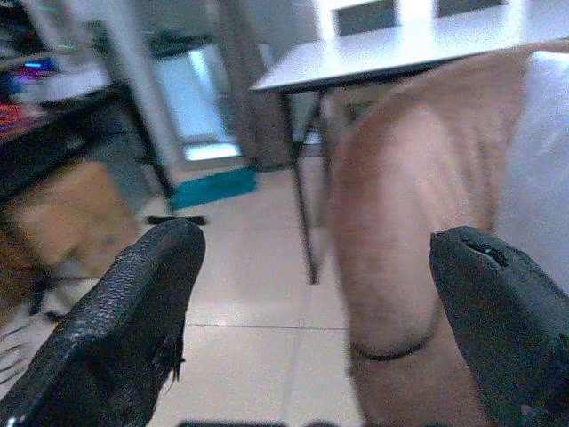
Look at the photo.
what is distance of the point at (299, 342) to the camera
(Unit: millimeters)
1060
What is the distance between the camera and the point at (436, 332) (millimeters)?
602
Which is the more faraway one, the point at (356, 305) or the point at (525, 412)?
point at (356, 305)
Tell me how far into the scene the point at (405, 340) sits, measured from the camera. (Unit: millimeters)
558
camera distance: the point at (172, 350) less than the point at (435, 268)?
yep
